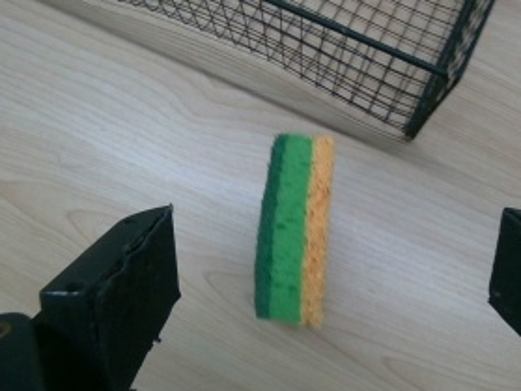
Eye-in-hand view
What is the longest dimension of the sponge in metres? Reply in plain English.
0.075 m or so.
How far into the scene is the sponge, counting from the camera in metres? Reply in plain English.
Looks like 0.158 m.
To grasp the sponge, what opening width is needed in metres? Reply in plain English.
My estimate is 0.026 m.
